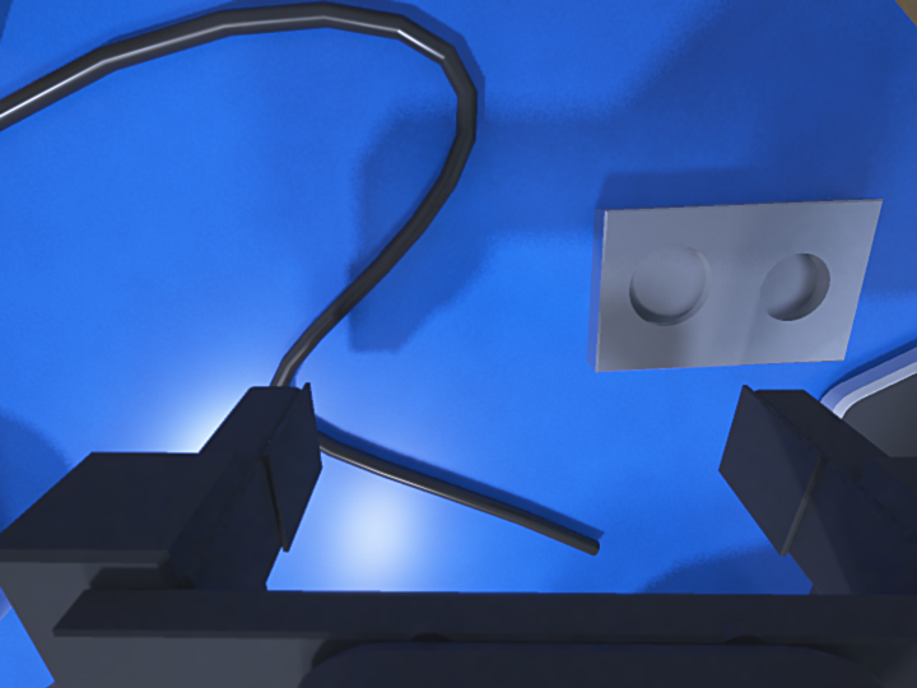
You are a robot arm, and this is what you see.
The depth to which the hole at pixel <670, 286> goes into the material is 3 millimetres.
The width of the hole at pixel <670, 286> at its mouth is 21 millimetres.
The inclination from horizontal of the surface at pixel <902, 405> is 0 degrees.
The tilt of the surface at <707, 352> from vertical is 90 degrees.
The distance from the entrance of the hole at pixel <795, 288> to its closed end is 4 millimetres.
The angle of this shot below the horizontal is 71 degrees.
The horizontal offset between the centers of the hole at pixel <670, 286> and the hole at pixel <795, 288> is 32 millimetres.
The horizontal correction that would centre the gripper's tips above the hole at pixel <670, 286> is 47 millimetres.
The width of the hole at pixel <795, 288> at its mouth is 17 millimetres.
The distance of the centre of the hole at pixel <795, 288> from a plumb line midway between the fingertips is 75 millimetres.
